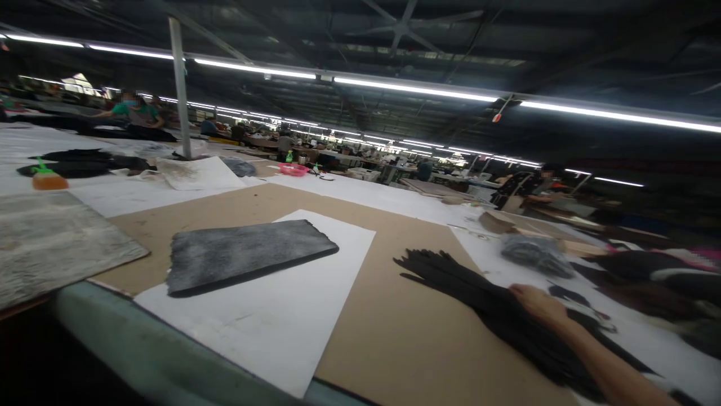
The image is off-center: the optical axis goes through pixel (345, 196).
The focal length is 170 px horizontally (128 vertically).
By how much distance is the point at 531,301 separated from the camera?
0.39m

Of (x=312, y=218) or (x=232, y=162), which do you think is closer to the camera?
(x=312, y=218)

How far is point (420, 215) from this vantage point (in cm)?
115.4

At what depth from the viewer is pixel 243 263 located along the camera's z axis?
0.46 meters

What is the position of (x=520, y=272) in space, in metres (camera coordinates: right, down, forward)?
(0.697, 0.404, 0.696)

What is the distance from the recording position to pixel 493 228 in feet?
3.96

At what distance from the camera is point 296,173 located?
163.4 cm

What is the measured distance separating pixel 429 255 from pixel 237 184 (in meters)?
1.12

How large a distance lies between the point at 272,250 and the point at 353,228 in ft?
1.14

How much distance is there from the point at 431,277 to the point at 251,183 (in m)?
1.15

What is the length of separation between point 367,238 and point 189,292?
21.04 inches

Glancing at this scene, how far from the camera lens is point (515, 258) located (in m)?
0.76

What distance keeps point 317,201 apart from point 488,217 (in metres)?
1.21

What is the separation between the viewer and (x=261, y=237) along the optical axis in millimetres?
582

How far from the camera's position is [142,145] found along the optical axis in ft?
4.00

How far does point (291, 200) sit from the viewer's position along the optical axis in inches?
38.39

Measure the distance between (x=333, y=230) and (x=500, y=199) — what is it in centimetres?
316.8

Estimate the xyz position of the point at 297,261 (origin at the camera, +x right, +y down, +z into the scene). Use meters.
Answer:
(-0.140, 0.245, 0.494)

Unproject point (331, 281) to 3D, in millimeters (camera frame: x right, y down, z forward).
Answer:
(-38, 286, 437)

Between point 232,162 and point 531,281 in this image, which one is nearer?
point 531,281
